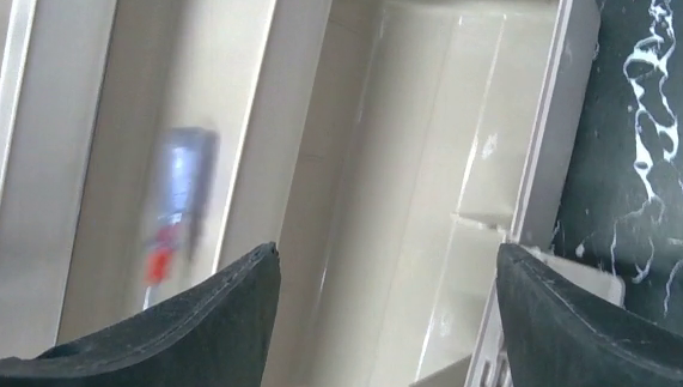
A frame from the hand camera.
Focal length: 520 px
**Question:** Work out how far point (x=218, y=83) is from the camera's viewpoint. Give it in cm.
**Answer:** The camera is 36 centimetres from point (x=218, y=83).

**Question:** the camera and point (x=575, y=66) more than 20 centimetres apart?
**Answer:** Yes.

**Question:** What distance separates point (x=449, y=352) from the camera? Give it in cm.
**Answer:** Maybe 38 centimetres.

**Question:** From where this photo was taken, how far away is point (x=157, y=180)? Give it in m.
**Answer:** 0.39 metres.

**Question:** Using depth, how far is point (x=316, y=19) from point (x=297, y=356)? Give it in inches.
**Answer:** Approximately 12 inches.

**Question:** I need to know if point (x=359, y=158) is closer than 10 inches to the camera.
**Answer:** No.

